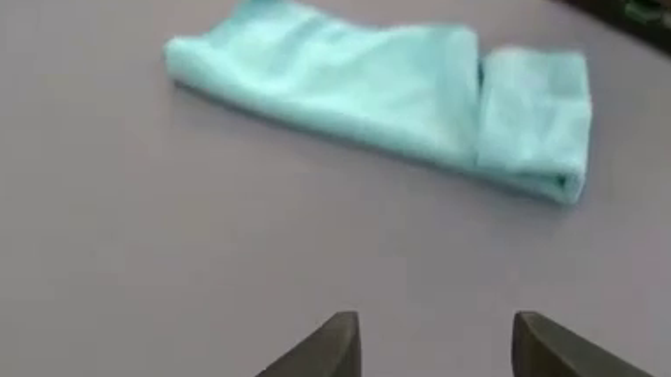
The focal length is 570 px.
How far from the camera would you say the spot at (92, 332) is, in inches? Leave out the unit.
11.2
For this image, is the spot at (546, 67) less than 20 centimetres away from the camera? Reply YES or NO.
NO
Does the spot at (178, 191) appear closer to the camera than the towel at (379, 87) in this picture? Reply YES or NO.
YES
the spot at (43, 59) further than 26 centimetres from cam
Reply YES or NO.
YES
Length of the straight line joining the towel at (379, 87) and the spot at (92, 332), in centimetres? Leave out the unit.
25.8
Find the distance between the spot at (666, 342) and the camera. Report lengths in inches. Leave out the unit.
11.5
